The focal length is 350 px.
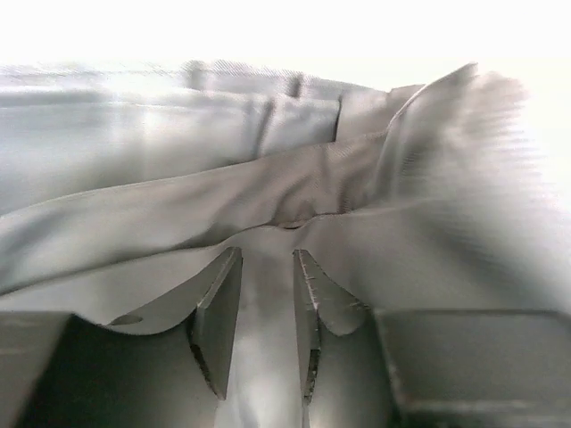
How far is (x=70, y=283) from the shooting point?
15.0cm

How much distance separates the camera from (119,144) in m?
0.152

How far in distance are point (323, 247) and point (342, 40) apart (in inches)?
4.36

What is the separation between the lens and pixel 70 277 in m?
0.151

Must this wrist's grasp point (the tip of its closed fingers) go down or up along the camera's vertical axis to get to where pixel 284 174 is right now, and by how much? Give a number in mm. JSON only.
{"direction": "up", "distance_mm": 39}

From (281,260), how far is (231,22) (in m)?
0.116

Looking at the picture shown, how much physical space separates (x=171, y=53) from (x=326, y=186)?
9.9cm

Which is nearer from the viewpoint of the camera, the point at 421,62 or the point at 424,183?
the point at 424,183

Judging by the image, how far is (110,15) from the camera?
13.7 centimetres

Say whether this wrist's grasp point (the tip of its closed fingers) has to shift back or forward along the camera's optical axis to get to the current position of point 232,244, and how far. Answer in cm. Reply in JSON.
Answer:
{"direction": "forward", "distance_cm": 2.7}

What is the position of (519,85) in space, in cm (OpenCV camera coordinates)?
(11.6, -6.4, 16.7)

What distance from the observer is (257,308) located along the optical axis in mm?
180

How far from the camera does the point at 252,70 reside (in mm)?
169

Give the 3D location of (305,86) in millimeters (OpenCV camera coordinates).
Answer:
(14, -68, 181)

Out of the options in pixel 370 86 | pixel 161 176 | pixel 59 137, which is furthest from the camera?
pixel 370 86

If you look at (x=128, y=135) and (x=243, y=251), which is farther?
(x=243, y=251)

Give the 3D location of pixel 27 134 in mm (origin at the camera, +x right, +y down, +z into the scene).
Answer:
(-99, -33, 137)

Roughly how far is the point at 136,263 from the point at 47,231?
0.124 feet

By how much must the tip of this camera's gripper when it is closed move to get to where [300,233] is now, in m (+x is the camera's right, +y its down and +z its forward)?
(0.017, -0.008, 0.037)

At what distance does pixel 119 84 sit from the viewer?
14.6cm

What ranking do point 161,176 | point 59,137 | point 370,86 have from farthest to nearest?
1. point 370,86
2. point 161,176
3. point 59,137

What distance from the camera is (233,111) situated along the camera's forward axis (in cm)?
17.0

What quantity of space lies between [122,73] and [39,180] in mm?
56

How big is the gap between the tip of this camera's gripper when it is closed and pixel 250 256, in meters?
0.031

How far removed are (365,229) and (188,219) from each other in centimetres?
9.3

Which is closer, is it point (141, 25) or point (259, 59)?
point (141, 25)

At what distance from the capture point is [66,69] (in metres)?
0.136
